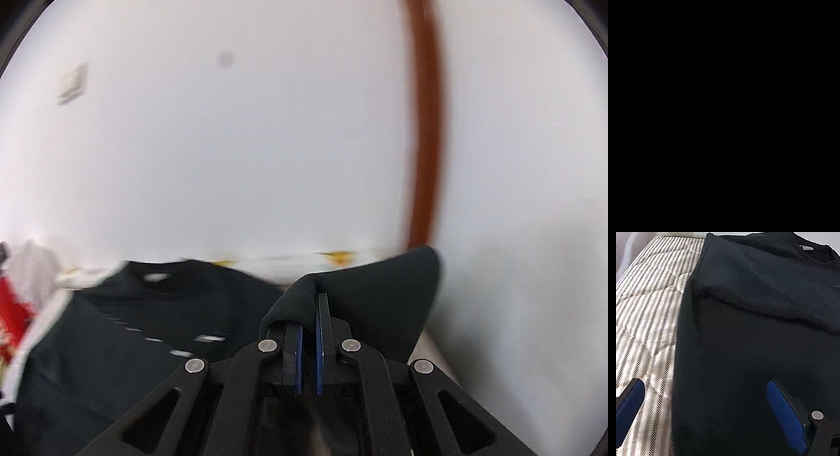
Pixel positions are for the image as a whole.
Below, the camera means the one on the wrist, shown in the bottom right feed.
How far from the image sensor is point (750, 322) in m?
0.218

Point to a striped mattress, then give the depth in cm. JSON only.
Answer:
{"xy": [642, 318], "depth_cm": 19.6}

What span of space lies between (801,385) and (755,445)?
84mm

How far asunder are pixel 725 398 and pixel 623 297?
0.203 meters

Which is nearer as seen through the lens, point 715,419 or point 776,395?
point 776,395

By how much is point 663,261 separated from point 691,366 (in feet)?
0.785

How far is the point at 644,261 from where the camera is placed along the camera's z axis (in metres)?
0.285

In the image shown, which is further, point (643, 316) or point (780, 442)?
point (643, 316)

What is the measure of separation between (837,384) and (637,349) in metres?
0.250

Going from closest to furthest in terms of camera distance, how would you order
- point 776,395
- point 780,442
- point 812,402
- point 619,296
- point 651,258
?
point 776,395 → point 780,442 → point 812,402 → point 619,296 → point 651,258

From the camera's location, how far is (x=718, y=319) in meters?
0.211

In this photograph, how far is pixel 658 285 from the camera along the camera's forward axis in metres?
0.242

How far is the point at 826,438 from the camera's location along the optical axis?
0.061m

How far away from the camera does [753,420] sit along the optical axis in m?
0.146

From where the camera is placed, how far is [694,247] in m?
0.350

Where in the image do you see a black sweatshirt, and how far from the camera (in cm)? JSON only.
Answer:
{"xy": [778, 341], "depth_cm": 20.8}

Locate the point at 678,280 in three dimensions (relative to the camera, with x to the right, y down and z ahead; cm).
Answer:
(-8.0, -10.5, 26.0)

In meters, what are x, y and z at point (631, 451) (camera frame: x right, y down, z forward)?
(-0.078, 0.094, 0.107)

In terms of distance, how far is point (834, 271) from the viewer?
408 mm
